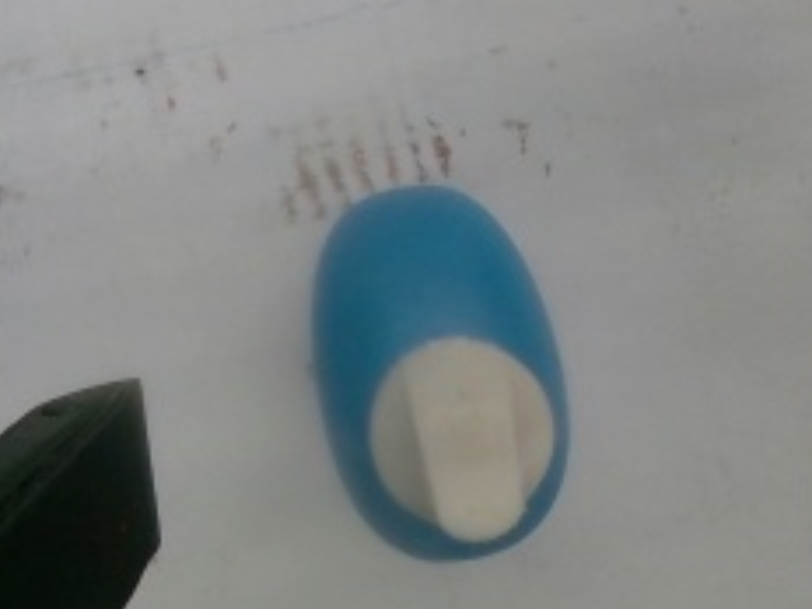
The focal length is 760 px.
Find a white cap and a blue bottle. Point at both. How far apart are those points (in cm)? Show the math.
White cap: at (463, 414), depth ≈ 12.7 cm
Blue bottle: at (439, 355), depth ≈ 13.4 cm
Difference across the image ≈ 1.1 cm
Depth difference = 13.4 - 12.7 = 0.7 cm
Total distance = sqrt(difference across the image^2 + depth difference^2) = sqrt(1.1^2 + 0.7^2) = 1.3 cm
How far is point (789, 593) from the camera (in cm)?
34.2
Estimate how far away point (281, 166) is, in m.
0.310
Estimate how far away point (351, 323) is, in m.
0.154
